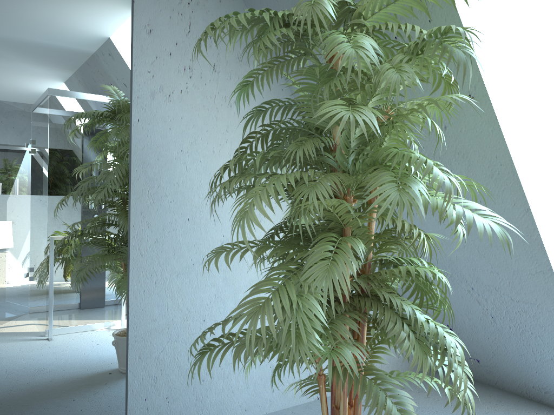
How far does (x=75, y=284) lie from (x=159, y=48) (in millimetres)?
1154

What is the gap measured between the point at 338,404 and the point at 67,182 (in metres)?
1.43

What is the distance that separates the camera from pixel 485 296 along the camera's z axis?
2.63 metres

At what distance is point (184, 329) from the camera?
93.4 inches

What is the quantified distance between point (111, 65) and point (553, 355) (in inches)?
104

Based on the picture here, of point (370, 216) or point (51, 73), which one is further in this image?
point (51, 73)

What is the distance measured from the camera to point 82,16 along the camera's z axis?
2.10 metres

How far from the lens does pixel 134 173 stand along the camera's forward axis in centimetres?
222

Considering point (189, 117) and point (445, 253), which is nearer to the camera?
point (189, 117)

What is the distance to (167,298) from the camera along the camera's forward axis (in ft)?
7.61

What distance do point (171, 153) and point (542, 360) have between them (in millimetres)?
2263

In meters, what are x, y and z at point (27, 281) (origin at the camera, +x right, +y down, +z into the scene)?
(-1.03, 0.31, 1.99)

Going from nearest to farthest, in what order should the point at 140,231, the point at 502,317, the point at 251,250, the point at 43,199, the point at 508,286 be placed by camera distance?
1. the point at 251,250
2. the point at 43,199
3. the point at 140,231
4. the point at 508,286
5. the point at 502,317

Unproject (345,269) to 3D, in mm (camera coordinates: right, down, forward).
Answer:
(180, 163, 1254)

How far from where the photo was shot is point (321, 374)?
1.54 metres

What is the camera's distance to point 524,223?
7.00 feet

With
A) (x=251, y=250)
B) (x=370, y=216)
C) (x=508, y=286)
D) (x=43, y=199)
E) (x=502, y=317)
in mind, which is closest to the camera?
(x=251, y=250)

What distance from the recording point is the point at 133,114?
2.21 meters

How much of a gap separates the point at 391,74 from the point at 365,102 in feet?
0.76

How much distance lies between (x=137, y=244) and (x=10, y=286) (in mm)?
539

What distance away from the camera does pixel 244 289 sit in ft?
8.40

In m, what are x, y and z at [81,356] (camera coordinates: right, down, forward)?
(-0.86, 0.66, 2.12)

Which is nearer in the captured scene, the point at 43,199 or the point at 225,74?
the point at 43,199
